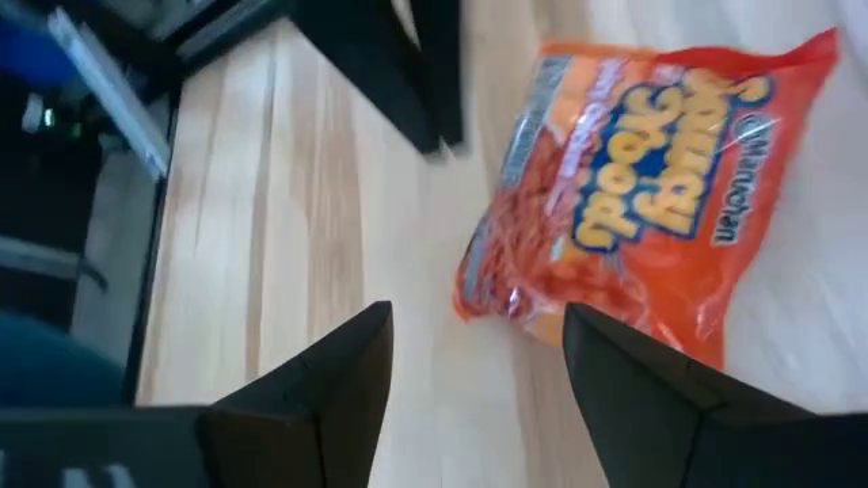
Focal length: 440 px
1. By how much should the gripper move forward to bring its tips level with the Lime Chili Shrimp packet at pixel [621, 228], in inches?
Around 2.5 in to go.
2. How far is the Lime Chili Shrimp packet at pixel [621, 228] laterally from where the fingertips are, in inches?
That's 2.3 in to the right.
